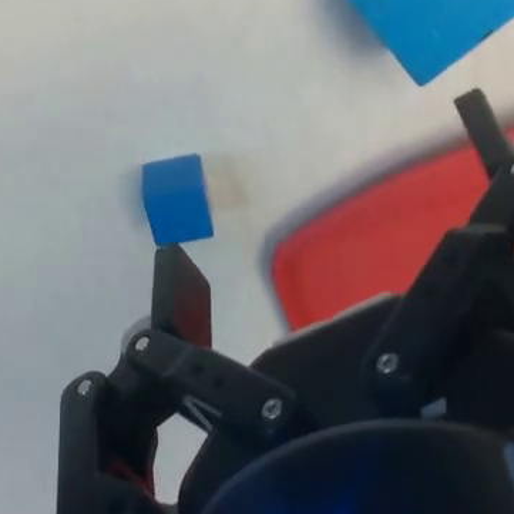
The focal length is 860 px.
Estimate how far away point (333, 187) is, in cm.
42.3
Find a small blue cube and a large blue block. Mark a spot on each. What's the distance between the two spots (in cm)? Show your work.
Small blue cube: at (175, 198), depth ~ 39.4 cm
Large blue block: at (432, 2), depth ~ 31.8 cm
Gap in the image plane ~ 11.4 cm
Depth gap = 39.4 - 31.8 = 7.6 cm
Total distance = sqrt(gap in the image plane**2 + depth gap**2) = sqrt(11.4**2 + 7.6**2) = 13.7 cm
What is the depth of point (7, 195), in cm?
42.7
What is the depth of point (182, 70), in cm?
38.9
